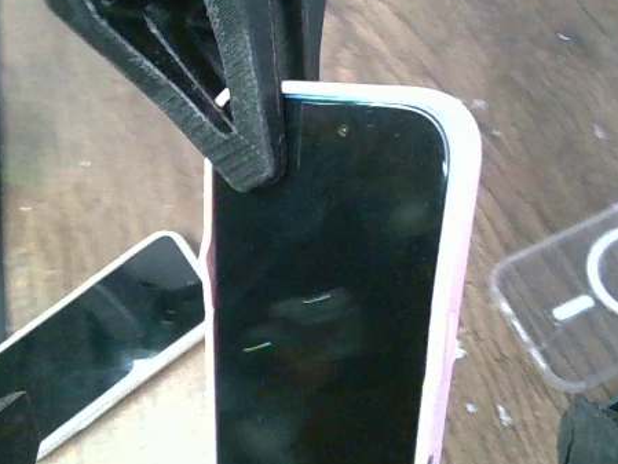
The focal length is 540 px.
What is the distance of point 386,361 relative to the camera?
0.428 ft

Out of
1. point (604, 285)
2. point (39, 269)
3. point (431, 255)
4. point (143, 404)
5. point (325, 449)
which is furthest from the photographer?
point (39, 269)

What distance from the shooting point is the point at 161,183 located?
1.236 feet

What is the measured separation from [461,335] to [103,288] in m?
0.217

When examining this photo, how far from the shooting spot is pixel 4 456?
84 mm

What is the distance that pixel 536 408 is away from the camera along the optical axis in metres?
0.267

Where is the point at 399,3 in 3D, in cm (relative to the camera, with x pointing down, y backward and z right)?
(-17.3, -41.0, 6.9)

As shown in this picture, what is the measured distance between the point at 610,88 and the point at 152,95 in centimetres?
30.9

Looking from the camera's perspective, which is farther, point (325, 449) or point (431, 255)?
point (325, 449)

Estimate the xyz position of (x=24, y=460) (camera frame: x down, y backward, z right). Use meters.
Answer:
(0.039, -0.090, -0.049)

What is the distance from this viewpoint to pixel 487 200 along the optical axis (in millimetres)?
323

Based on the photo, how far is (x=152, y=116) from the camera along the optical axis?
16.05 inches

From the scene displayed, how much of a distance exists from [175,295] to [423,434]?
0.222m

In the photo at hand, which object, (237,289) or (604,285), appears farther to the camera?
(604,285)

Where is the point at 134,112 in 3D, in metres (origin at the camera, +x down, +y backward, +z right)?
(-0.093, -0.414, -0.135)

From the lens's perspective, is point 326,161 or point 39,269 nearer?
point 326,161

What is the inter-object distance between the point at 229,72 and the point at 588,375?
0.238 m

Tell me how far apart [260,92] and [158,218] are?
25.5 centimetres

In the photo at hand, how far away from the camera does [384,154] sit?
0.396 feet

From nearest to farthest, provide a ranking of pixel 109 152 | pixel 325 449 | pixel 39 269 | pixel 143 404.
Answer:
pixel 325 449 → pixel 143 404 → pixel 39 269 → pixel 109 152

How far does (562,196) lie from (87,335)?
294 millimetres

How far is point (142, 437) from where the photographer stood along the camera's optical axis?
11.75 inches

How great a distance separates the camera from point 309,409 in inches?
5.83
